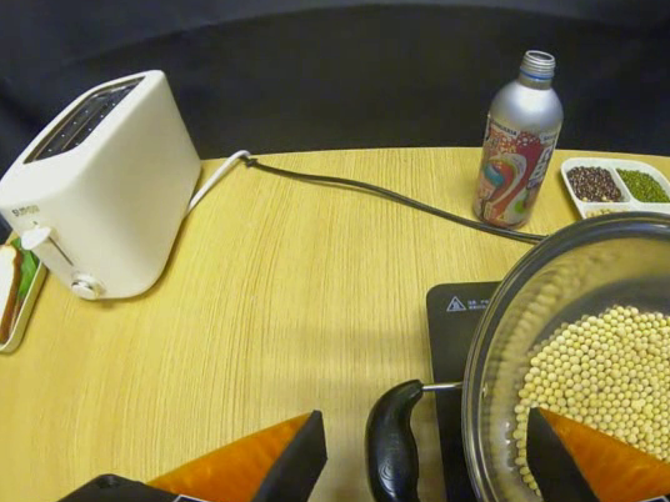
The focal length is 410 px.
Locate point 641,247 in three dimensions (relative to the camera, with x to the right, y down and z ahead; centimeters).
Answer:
(19.1, -0.3, 19.8)

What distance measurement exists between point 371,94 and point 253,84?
16.1 cm

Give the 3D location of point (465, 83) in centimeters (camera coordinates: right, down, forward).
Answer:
(16.3, -25.9, 47.2)

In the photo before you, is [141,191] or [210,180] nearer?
[141,191]

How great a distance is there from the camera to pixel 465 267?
0.335 metres

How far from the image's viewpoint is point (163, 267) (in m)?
0.374

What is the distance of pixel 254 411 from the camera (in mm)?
275

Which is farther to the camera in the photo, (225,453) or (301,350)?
(301,350)

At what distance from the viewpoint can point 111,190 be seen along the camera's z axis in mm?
295

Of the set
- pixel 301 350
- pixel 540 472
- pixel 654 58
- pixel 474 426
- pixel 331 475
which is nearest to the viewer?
pixel 540 472

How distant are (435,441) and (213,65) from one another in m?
0.533

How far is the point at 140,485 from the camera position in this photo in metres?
0.084

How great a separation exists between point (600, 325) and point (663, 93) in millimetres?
494

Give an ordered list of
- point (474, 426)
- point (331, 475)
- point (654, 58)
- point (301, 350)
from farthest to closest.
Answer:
point (654, 58)
point (301, 350)
point (331, 475)
point (474, 426)

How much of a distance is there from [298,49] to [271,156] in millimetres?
161

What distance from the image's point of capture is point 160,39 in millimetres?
428

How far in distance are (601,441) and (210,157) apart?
1.957 ft

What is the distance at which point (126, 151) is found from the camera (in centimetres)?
31.3

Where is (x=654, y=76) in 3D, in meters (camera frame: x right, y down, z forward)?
(0.446, -0.305, 0.395)

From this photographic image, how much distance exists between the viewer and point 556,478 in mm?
94

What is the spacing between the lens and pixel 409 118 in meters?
0.517

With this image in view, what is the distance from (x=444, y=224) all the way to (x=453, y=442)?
0.242 metres

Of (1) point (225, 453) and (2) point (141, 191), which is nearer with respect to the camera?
(1) point (225, 453)
